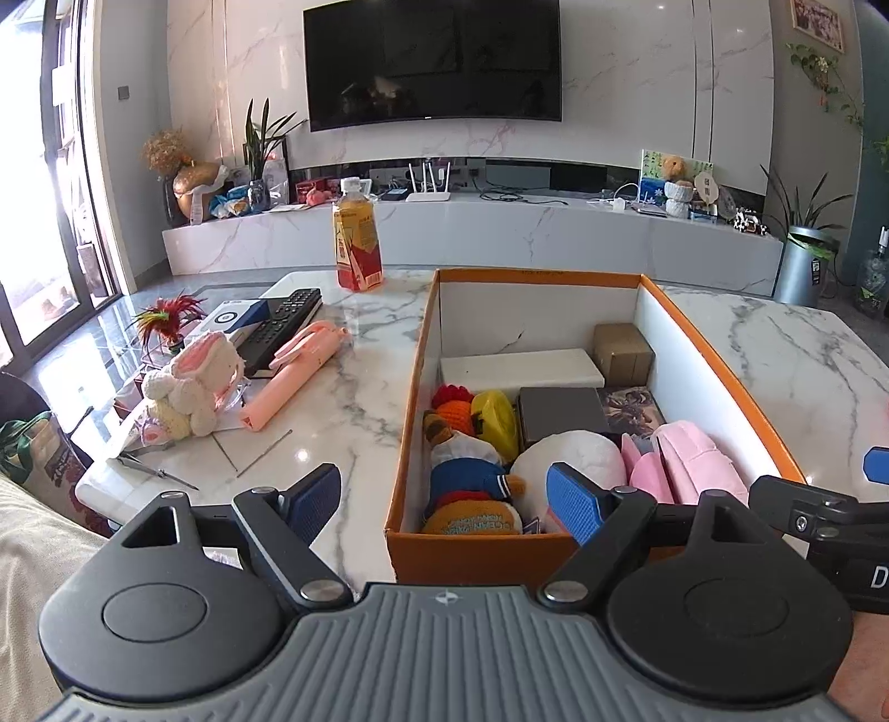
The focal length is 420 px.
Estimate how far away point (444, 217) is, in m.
1.779
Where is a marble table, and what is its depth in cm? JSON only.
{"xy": [355, 389], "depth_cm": 43.1}
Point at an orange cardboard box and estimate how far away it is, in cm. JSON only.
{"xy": [712, 359], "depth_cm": 26.0}
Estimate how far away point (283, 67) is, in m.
1.627
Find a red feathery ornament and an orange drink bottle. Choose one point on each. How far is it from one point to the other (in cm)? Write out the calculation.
Red feathery ornament: pixel (166, 322), depth: about 61.4 cm
Orange drink bottle: pixel (356, 236), depth: about 60.3 cm
Gap across the image: about 37.9 cm
Depth gap = 61.4 - 60.3 = 1.1 cm
Distance = sqrt(gap across the image^2 + depth gap^2) = sqrt(37.9^2 + 1.1^2) = 37.9 cm
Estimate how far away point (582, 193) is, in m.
1.862
